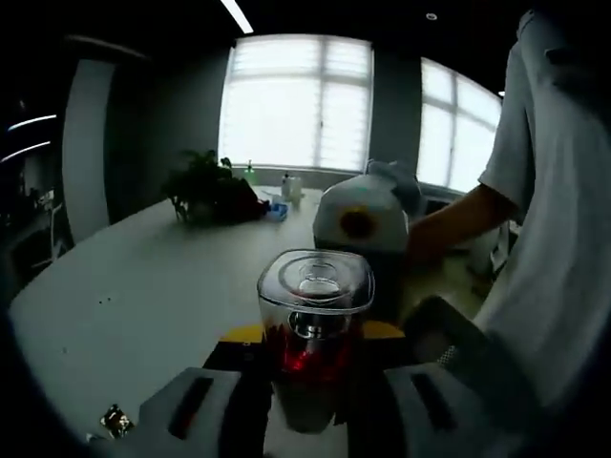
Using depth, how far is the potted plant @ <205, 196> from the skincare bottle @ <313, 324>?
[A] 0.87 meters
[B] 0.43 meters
A
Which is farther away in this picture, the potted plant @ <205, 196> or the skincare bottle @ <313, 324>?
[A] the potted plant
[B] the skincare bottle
A
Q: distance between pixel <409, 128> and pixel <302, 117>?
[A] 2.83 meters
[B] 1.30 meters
B
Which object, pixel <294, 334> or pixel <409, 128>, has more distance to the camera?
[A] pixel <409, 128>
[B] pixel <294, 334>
A
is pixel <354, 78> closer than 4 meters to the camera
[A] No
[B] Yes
B
